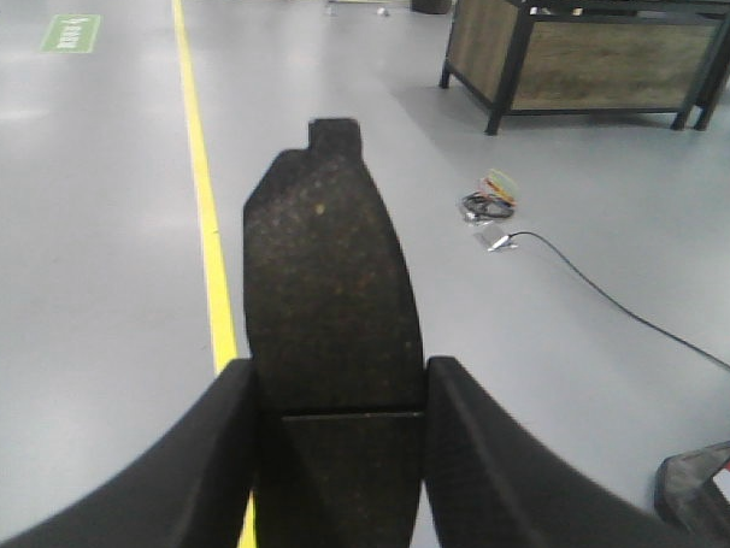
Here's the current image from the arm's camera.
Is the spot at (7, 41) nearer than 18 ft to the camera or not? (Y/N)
Y.
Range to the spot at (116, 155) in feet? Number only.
7.4
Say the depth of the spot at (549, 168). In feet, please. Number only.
8.5
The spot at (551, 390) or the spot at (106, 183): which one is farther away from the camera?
spot at (106, 183)
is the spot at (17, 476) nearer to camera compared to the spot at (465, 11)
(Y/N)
Y.
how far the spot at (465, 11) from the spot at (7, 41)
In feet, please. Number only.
8.2
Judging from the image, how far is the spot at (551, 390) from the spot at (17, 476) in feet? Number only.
4.0
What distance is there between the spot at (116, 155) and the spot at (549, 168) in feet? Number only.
5.9
